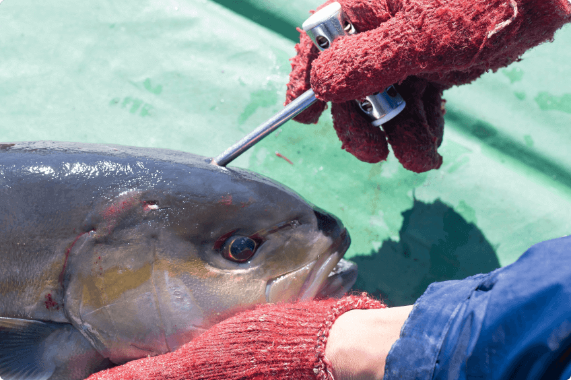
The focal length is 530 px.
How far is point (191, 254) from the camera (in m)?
0.343
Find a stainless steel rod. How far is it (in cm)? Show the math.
Position in the image: (265, 128)
Edges: (214, 164), (314, 93)
Apparent size = √((314 - 214)² + (164 - 93)²) = 123 px
Actual size ≈ 8.5 cm
Depth = focal length × actual size / apparent size = 530 × 8.5 / 123 = 36.6 cm
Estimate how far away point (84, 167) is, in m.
0.344
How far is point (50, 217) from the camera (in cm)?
33.5
